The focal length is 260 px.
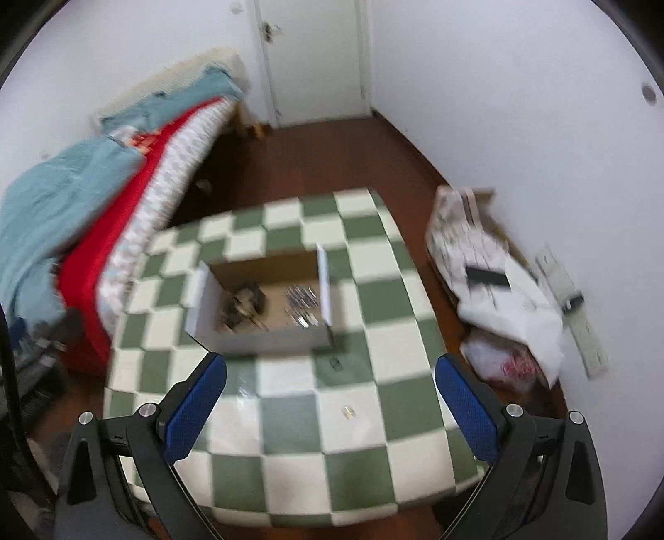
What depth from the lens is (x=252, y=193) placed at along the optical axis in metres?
1.349

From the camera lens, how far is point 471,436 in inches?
2.71

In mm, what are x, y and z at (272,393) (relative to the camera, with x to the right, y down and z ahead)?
(-74, 143, 302)

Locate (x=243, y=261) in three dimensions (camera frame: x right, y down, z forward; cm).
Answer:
(-12.4, -3.1, 35.4)

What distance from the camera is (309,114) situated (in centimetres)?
194.8

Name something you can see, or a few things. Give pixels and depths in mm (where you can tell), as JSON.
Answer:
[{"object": "green-and-white checkered table", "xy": [373, 398], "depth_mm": 289}, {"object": "phone", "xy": [488, 276], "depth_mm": 654}, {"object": "small dark ring", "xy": [334, 364]}, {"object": "open cardboard box", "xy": [324, 286], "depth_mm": 307}, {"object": "black band", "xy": [248, 299]}]

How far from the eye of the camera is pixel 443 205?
0.721 m

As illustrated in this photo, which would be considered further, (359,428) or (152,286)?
(152,286)

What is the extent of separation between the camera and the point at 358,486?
225 millimetres

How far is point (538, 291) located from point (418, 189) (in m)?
0.887

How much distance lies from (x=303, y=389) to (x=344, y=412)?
59 mm

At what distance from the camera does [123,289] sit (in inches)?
17.47

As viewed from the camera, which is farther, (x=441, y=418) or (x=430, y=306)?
(x=430, y=306)

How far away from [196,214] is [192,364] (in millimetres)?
1225

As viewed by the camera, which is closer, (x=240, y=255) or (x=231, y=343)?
(x=231, y=343)

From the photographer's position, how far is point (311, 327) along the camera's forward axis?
0.929ft

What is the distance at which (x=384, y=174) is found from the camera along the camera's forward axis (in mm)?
1367

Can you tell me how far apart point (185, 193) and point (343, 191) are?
106.7cm
